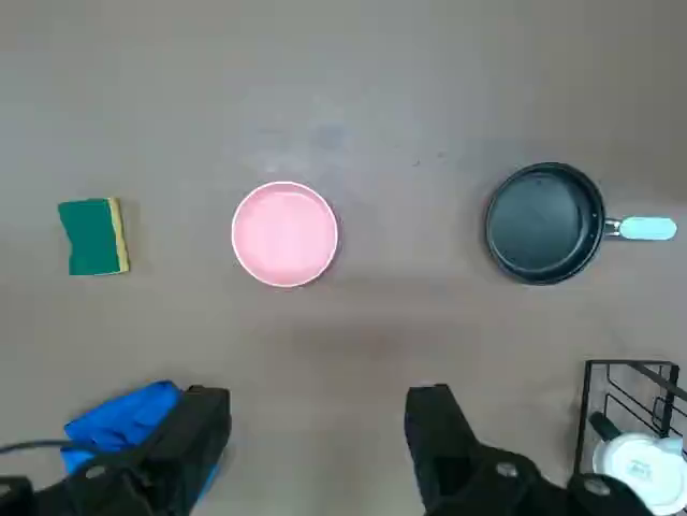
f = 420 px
[request] What gripper opening do I need for the yellow underside? Roughly is fine. Don't use digits.
[reply] three inches
[request] Taking depth into account, what's the distance between the short light-coloured handle at (648, 228) and the yellow underside at (94, 238)? Roughly is fine. Don't use digits.
[reply] twenty-nine inches
[request] What's the real length of the yellow underside, longest dimension? Roughly is fine. Don't use digits.
[reply] four inches
[request] What's the range from the camera to the round pale-pink bowl? Roughly is fine. Don't use digits.
[reply] twenty-two inches
[request] How much distance lies between the round pale-pink bowl at (284, 235) and the crumpled blue cloth at (123, 420), point to point? Roughly is fine. Don't use digits.
[reply] fourteen inches
[request] How much distance separates the camera from the crumpled blue cloth? Roughly is fine. Don't use digits.
[reply] twenty-four inches
